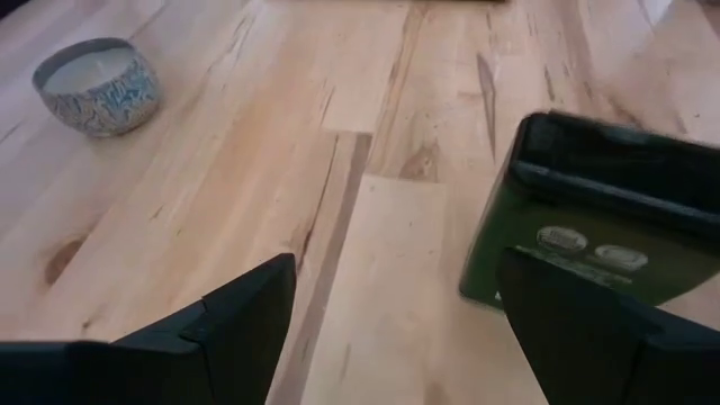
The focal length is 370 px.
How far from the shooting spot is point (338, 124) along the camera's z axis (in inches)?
8.81

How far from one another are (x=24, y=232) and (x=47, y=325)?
2.43 inches

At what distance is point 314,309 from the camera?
6.24 inches

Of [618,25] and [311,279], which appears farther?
[618,25]

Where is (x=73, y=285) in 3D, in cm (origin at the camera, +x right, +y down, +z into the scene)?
(-13.7, 3.7, 17.0)

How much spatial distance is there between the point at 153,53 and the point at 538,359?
0.321m

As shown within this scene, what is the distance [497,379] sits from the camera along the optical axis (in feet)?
0.458

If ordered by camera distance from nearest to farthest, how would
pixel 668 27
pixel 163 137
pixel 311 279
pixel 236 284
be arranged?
pixel 236 284
pixel 311 279
pixel 163 137
pixel 668 27

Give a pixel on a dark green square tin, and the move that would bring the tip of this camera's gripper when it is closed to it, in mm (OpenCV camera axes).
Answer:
(595, 214), offset (50, -17, -16)

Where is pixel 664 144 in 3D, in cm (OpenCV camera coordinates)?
(8.2, -1.7, 9.8)

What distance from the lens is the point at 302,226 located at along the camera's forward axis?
0.601 feet

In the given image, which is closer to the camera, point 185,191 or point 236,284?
point 236,284

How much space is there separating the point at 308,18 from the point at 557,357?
0.299 meters

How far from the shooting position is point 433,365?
0.144 meters

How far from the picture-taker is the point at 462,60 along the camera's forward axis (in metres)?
0.255

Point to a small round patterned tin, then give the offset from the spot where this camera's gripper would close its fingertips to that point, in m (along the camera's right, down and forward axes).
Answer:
[98, 83], offset (-0.159, -0.088, 0.094)

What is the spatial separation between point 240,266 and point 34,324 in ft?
0.302

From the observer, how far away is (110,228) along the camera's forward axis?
18.8cm

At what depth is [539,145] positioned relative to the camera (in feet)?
0.329
